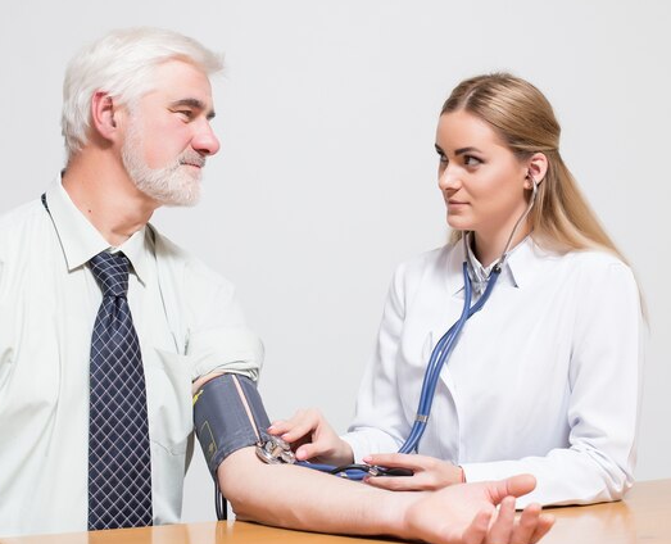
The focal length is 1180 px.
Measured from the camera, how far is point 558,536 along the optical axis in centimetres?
179

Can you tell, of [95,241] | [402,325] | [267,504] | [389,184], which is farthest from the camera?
[389,184]

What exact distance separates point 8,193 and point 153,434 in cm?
143

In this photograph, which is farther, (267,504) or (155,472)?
(155,472)

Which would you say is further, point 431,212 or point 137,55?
point 431,212

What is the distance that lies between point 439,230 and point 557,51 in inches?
31.2

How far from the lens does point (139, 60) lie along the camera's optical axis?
2325mm

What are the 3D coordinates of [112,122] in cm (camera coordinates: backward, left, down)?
(-233, 44, -29)

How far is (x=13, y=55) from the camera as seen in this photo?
3.47 metres

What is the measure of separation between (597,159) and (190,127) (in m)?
2.24

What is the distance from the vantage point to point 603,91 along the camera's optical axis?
4249mm

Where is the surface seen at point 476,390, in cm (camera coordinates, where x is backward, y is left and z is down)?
(-244, -29, 24)

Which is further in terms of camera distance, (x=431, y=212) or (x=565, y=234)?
(x=431, y=212)

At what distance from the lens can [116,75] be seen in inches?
91.4

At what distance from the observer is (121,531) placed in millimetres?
1809

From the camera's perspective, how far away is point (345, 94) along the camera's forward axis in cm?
392

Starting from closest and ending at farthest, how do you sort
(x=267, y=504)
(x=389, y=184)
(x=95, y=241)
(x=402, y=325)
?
(x=267, y=504) < (x=95, y=241) < (x=402, y=325) < (x=389, y=184)

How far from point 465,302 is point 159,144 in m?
0.74

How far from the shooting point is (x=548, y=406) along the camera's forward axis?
7.78 ft

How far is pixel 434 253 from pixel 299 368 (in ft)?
3.87

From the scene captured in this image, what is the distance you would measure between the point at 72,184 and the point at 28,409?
1.60 ft

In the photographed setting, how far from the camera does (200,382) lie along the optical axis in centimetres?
228

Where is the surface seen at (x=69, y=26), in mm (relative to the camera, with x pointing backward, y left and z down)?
(-3536, 793, -734)
